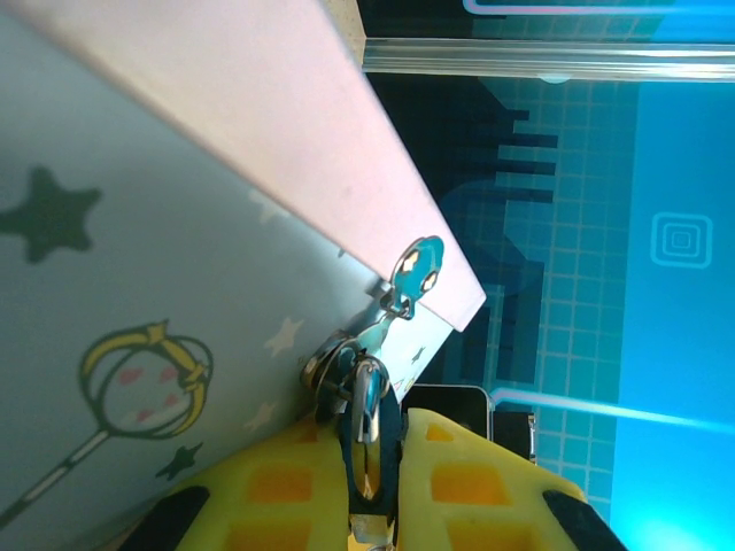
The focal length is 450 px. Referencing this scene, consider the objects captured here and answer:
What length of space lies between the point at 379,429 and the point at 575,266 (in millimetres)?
635

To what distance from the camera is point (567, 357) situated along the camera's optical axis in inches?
24.42

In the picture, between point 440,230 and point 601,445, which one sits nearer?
point 440,230

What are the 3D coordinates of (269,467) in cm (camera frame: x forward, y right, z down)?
(6.9, -1.5, 3.0)

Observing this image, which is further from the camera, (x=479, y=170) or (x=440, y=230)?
(x=479, y=170)

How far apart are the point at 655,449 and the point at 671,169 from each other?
0.389 meters

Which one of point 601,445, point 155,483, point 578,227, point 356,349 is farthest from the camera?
point 578,227

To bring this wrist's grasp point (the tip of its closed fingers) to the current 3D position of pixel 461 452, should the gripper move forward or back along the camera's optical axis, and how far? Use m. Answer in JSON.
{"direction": "back", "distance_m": 0.020}

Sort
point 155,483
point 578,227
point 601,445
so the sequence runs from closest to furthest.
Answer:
point 155,483, point 601,445, point 578,227

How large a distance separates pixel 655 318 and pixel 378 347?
0.646 metres

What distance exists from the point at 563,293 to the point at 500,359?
0.131 meters

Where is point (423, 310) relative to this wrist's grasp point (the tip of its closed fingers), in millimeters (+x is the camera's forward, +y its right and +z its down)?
(13, 12, -26)

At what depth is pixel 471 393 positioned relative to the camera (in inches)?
8.30

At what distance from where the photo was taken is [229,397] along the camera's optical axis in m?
0.064

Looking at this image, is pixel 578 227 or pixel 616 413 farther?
pixel 578 227

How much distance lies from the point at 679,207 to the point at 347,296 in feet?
2.341

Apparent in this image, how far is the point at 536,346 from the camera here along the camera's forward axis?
630 millimetres

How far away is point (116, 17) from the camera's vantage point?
32 mm

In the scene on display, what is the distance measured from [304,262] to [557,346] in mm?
636

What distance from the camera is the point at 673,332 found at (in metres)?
0.600

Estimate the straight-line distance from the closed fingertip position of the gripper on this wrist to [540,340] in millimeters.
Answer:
593

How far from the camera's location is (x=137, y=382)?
5.0cm

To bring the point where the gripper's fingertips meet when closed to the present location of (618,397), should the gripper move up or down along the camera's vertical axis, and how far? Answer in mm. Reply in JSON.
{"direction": "down", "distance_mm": 132}

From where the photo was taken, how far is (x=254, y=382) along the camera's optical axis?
66 millimetres

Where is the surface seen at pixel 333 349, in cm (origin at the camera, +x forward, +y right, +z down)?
(8.0, -0.6, 1.3)

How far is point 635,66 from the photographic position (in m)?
0.643

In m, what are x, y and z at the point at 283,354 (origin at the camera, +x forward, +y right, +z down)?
(0.069, -0.013, 0.012)
